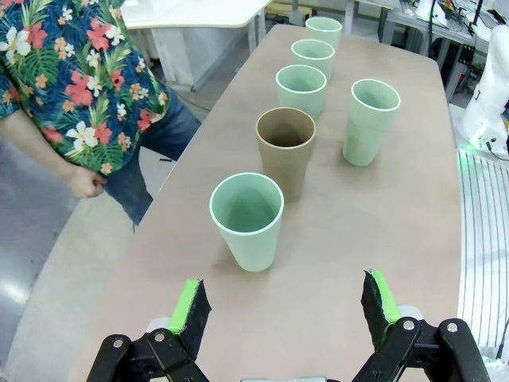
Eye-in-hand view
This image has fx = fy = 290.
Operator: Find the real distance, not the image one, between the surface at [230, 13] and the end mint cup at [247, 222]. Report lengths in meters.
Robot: 1.049 m
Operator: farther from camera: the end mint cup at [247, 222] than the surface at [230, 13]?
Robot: no
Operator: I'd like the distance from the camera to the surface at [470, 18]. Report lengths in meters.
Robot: 1.458 m
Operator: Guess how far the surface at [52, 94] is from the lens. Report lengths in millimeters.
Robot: 483 mm
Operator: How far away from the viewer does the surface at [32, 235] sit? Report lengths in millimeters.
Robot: 1553 mm
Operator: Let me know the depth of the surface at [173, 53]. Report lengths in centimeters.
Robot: 203.7 cm
